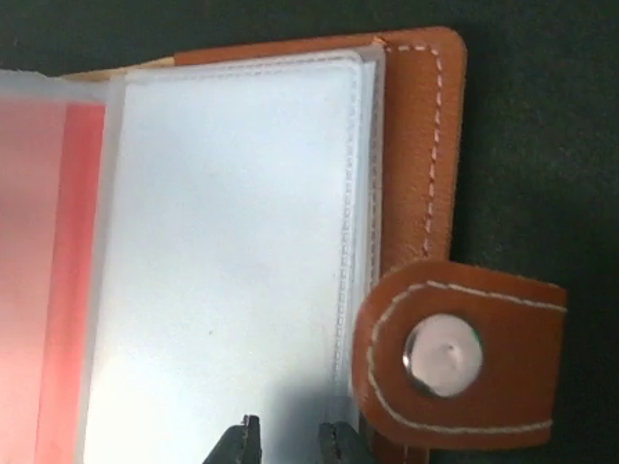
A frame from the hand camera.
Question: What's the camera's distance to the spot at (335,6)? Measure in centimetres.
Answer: 10.8 centimetres

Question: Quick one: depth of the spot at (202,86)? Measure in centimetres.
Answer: 11.2 centimetres

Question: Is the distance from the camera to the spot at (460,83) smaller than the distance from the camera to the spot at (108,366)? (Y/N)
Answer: Y

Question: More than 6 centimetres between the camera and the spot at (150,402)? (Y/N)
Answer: Y

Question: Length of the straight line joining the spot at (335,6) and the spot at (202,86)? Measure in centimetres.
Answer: 3.1 centimetres

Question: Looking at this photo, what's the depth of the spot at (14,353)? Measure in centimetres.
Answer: 12.2 centimetres

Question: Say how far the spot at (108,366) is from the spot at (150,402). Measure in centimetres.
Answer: 1.3 centimetres

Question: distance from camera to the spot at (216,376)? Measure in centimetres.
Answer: 10.6 centimetres

